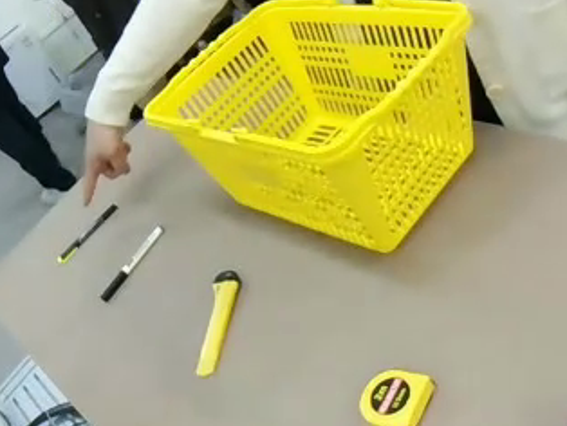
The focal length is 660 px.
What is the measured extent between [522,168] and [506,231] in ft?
0.313

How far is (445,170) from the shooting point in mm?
731

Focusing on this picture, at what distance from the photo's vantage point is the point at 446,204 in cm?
75.5

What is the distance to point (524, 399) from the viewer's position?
538mm

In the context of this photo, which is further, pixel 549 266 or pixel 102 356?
pixel 102 356

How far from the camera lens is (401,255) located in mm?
739

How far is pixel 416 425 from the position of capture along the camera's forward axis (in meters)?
0.558

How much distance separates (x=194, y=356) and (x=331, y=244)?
22.4 centimetres

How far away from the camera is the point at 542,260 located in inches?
24.67

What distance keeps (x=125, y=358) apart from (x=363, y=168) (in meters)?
0.475

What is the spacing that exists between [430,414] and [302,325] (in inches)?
8.48

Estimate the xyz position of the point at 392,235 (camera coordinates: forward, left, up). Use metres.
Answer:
(0.708, -0.118, -0.023)

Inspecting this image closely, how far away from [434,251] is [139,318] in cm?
45.2

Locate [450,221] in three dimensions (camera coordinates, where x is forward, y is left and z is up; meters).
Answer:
(0.732, -0.189, -0.007)

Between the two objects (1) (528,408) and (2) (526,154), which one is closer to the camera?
(1) (528,408)

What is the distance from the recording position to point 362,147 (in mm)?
601

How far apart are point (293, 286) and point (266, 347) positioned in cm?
8.9

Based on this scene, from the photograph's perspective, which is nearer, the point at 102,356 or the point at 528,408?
the point at 528,408

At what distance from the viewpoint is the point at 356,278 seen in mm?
761

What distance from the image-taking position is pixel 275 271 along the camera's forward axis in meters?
0.849

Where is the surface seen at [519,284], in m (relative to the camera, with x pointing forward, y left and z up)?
(0.627, -0.235, -0.068)
